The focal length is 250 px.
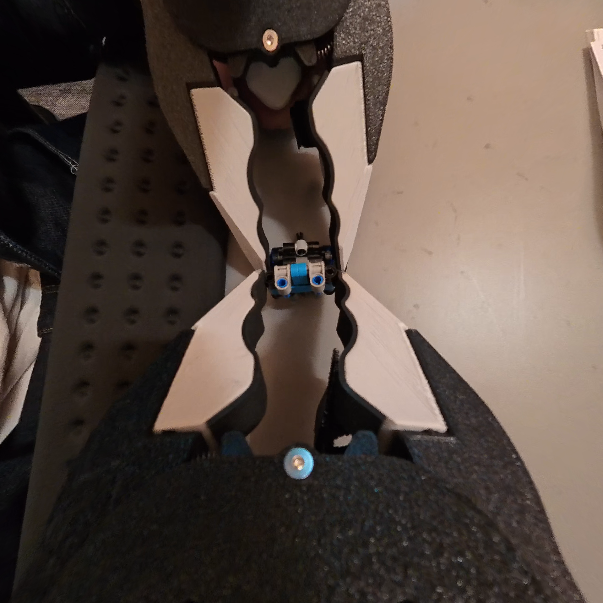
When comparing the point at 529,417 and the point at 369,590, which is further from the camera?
the point at 529,417

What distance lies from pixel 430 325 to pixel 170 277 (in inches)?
6.67

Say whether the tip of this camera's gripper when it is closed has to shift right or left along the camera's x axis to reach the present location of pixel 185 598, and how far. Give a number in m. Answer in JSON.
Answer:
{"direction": "left", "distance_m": 0.016}

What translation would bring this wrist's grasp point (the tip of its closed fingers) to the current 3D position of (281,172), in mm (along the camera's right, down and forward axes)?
(-14, -81, 37)

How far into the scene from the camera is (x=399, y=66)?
0.195 m

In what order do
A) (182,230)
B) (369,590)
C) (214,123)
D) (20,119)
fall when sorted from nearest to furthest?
(369,590) < (214,123) < (182,230) < (20,119)

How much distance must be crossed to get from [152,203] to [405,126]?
0.188 m

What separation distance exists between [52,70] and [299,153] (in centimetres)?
26.0

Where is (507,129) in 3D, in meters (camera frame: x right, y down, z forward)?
(0.148, -0.123, 0.181)

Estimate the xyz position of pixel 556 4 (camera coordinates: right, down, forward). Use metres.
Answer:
(0.193, -0.226, 0.192)

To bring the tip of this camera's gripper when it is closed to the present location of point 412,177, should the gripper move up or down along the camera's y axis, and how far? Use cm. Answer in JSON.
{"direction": "up", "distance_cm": 7.3}

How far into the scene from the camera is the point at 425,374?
0.075 meters

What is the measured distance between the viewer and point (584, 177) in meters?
0.172

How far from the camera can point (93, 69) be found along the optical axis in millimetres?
237

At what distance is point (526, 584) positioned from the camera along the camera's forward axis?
1.48 inches

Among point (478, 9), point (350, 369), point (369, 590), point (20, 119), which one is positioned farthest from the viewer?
point (20, 119)

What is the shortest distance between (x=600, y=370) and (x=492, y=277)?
8.1 centimetres

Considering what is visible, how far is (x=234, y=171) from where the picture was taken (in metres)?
0.124

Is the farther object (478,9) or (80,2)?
(478,9)

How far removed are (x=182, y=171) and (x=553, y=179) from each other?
252 mm

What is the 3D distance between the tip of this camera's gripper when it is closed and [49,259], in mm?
229

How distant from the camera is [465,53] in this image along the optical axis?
192 millimetres

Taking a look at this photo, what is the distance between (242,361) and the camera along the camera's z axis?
8.0 centimetres

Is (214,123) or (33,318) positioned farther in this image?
(33,318)

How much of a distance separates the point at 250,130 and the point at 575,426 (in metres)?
0.243

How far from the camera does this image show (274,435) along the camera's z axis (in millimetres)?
161

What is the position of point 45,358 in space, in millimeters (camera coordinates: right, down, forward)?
(-205, 46, 202)
